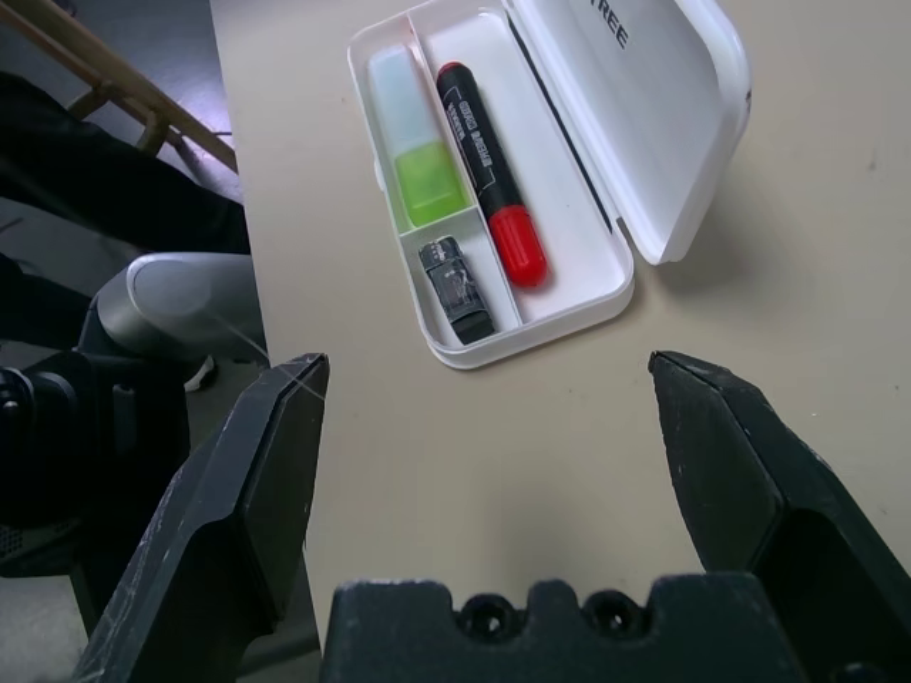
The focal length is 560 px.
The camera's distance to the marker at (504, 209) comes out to 0.232 m.
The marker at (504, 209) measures 0.016 m across.
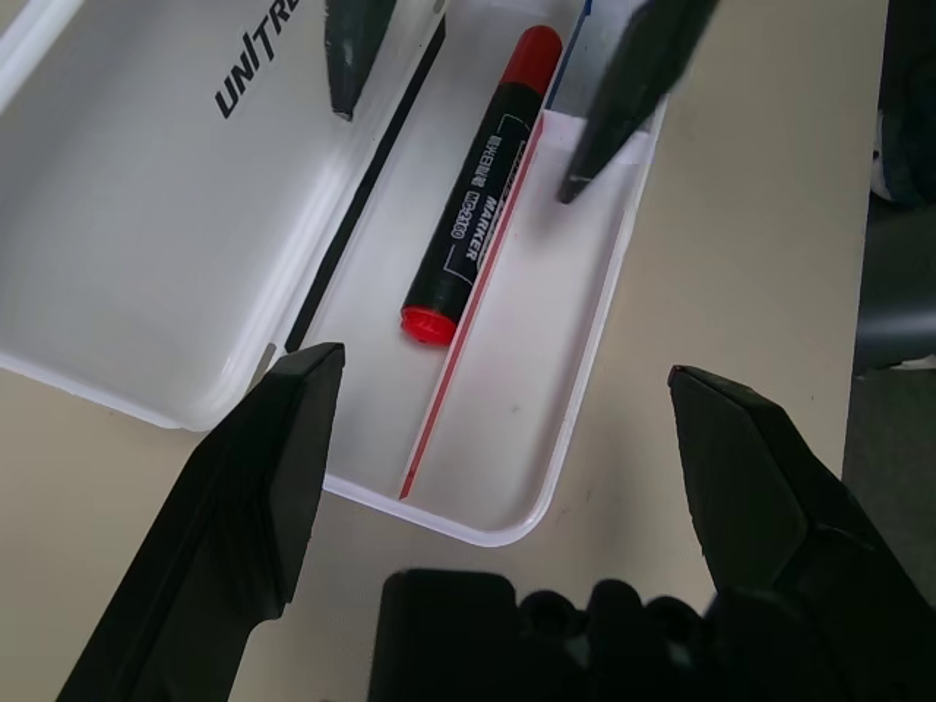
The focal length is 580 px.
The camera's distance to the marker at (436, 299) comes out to 0.169 m.
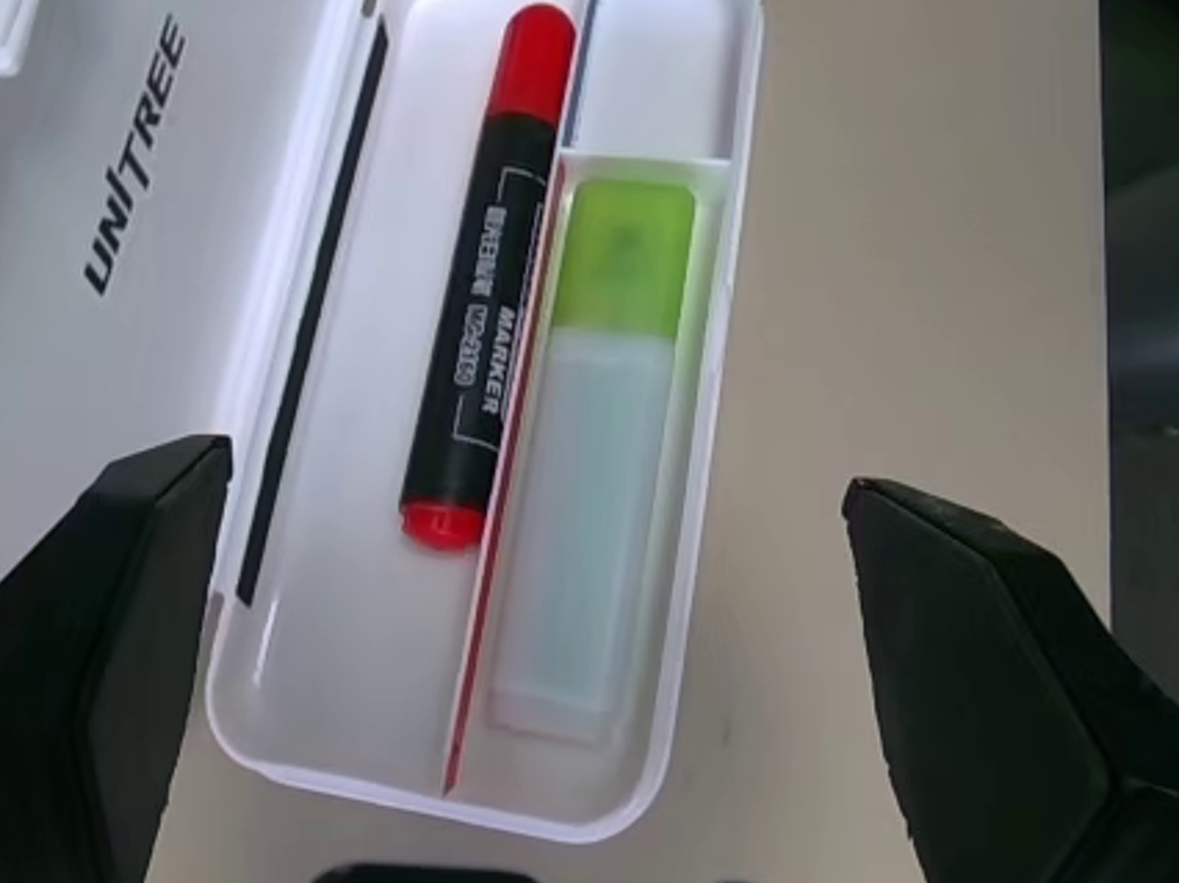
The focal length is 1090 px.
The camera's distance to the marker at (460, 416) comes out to 0.215 m.
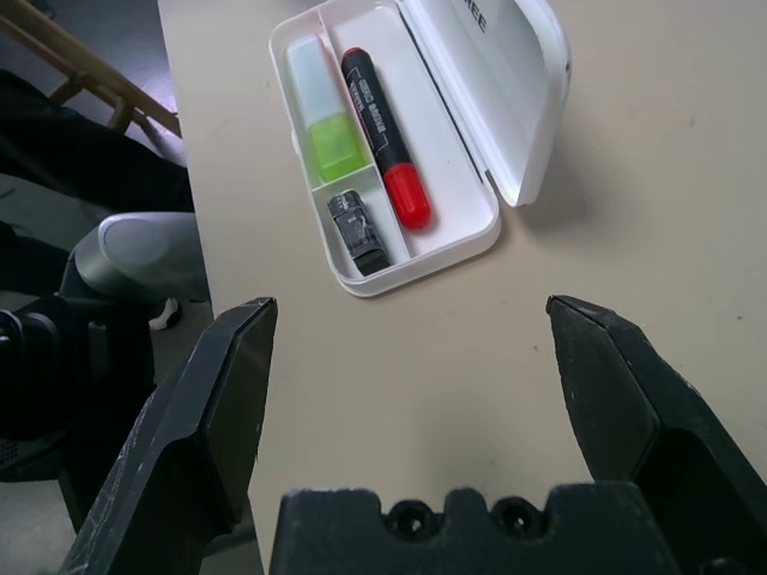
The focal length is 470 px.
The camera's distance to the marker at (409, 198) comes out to 0.233 m.
